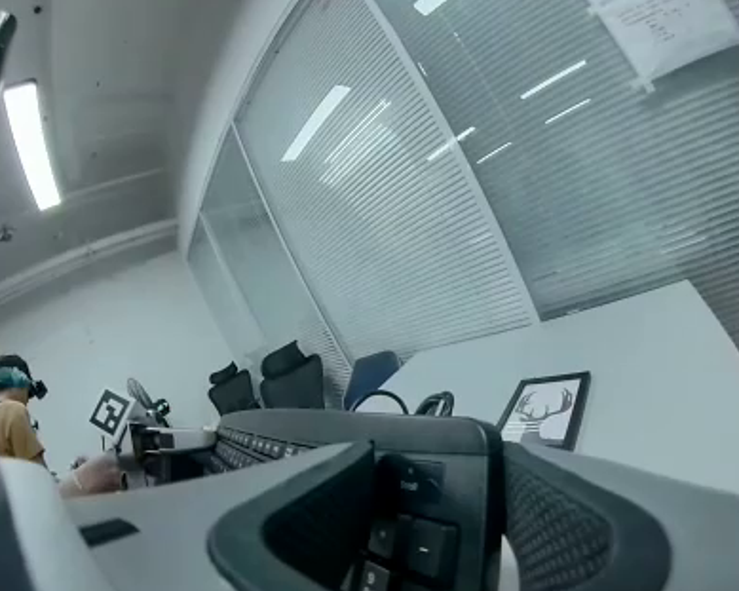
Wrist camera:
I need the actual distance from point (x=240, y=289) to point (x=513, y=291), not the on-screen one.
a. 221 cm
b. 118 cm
a. 221 cm
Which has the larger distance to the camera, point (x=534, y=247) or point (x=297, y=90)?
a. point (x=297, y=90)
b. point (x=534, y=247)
a. point (x=297, y=90)
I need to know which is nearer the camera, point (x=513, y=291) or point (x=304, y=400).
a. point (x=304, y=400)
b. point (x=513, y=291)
b. point (x=513, y=291)
